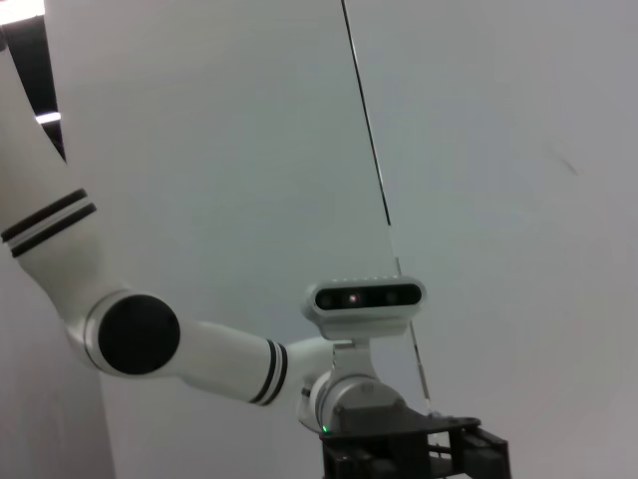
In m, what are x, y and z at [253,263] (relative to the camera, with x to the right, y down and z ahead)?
(-0.093, 0.030, 0.783)

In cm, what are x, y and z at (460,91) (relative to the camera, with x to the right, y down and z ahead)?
(17.9, -20.0, 80.9)

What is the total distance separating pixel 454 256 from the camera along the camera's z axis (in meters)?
0.79

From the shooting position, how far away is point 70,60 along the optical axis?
0.79m

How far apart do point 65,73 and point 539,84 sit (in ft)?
2.04

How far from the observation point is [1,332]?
0.80 metres

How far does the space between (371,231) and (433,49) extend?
0.848 ft

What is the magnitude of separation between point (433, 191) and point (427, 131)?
0.265ft

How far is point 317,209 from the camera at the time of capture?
79.1cm

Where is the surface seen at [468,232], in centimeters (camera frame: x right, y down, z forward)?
(18.6, -1.2, 79.1)

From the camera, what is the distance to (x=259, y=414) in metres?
0.76

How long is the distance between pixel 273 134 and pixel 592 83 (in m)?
0.43

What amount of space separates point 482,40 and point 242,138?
34.7 cm

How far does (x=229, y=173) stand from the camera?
0.79 metres

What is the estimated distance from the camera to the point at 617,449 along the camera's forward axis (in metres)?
0.76

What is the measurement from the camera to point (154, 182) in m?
0.79

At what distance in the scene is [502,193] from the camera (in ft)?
2.61

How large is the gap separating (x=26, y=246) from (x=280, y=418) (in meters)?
0.41
